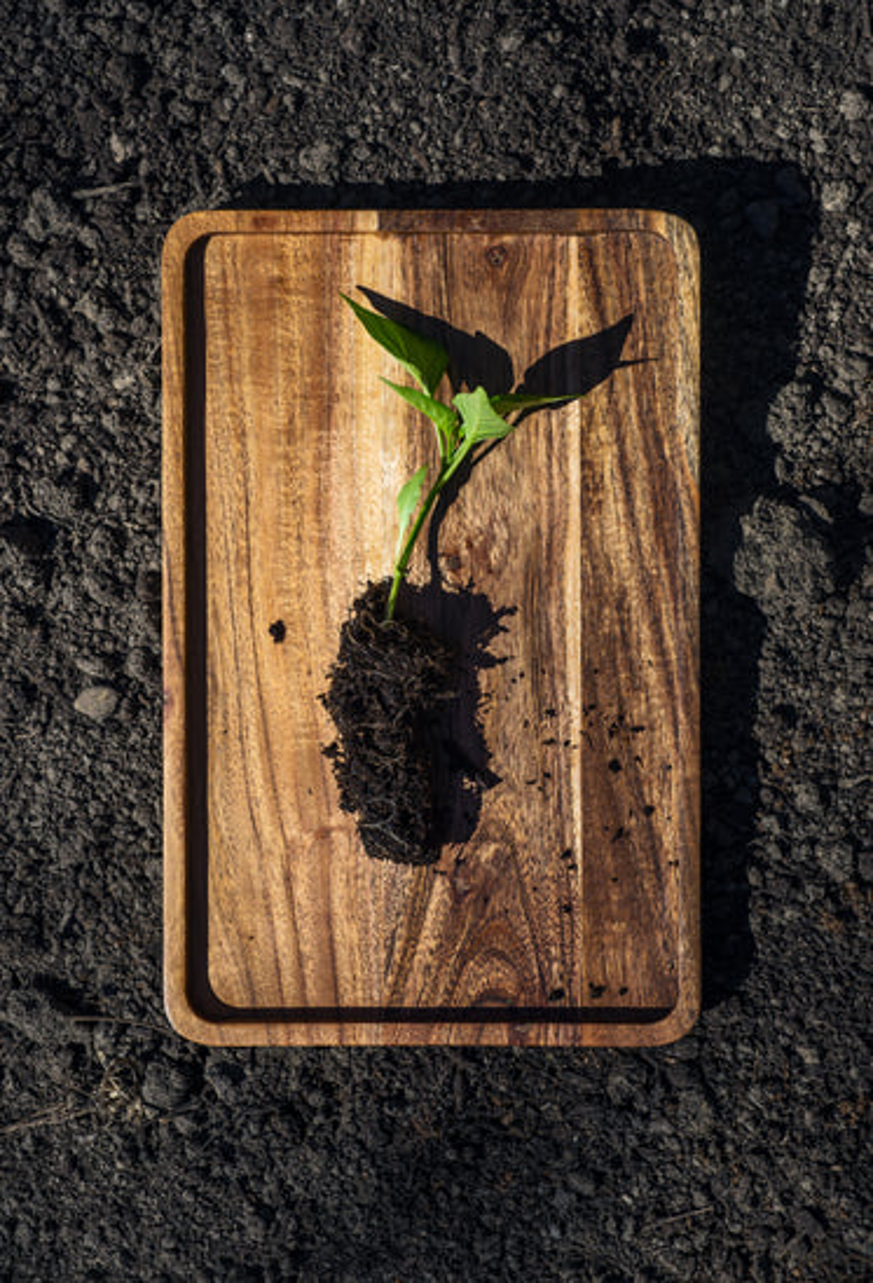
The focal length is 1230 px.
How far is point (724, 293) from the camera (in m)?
0.52
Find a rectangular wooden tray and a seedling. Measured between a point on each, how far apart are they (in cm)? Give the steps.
Rectangular wooden tray: at (523, 541), depth ≈ 50.0 cm
Seedling: at (448, 424), depth ≈ 47.0 cm
Offset in the image plane ≈ 5.2 cm
Depth offset = 50.0 - 47.0 = 3.0 cm
Total distance = √(offset in the image plane² + depth offset²) = √(5.2² + 3.0²) = 6.0 cm
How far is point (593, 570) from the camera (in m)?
0.50
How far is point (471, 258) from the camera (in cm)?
49.5
